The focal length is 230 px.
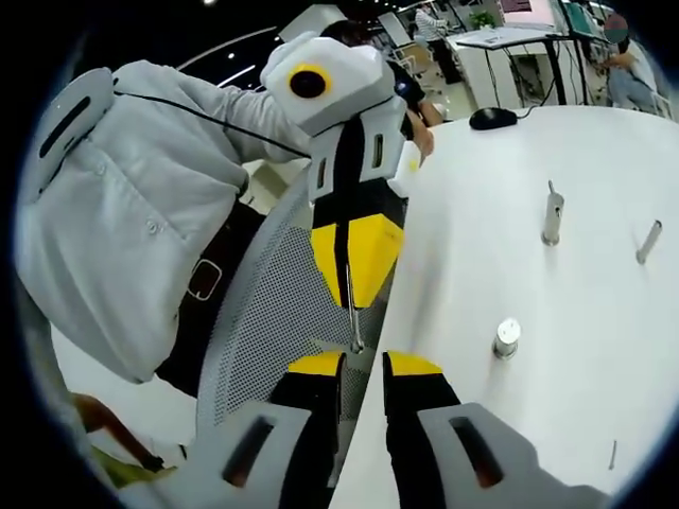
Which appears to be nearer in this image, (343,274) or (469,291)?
(343,274)

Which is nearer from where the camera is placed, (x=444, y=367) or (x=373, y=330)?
(x=444, y=367)

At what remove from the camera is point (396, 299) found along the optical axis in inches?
10.70

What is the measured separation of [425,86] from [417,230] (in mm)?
3803

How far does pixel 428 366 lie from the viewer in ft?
0.280

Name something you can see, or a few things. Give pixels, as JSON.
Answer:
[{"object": "mesh-backed chair", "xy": [281, 308]}, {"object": "thin cotter pin", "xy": [354, 331]}]

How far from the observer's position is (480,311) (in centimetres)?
20.3

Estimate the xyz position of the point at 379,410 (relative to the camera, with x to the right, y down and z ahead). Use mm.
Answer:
(28, 167, 198)

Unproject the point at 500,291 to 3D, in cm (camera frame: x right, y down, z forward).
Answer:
(15.6, 3.8, 20.0)

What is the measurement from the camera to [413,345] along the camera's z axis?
0.225m

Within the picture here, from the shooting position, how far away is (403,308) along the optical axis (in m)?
0.259

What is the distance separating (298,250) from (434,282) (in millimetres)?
170

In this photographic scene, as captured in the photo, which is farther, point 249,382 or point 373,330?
point 373,330

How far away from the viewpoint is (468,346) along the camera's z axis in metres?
0.190

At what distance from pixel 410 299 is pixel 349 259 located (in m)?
0.169

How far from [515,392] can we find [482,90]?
211.0 cm

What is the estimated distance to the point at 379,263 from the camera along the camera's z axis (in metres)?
0.112

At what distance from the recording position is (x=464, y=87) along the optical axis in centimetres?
218.4
